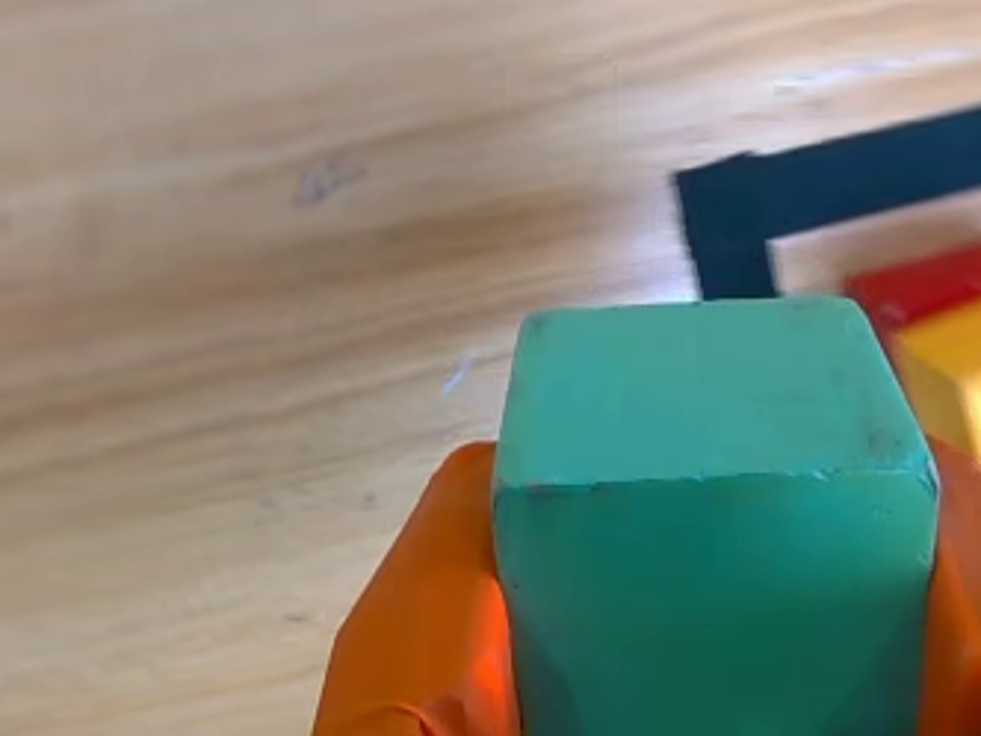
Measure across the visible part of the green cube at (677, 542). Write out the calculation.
Real size ≈ 4.1 cm
Endpoints: (498, 547), (938, 537)
Size in pixels = √((938 − 498)² + (547 − 537)²) = 440 px
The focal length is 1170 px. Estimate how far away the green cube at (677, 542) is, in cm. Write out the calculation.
Depth = focal length × real size ÷ size in pixels = 1170 × 4.1 ÷ 440 = 10.9 cm
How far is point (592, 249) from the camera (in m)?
0.272
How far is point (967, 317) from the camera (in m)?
0.237
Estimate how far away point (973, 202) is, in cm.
27.9
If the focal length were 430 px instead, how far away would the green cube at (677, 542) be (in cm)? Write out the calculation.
Depth = focal length × real size ÷ size in pixels = 430 × 4.1 ÷ 440 = 4.0 cm
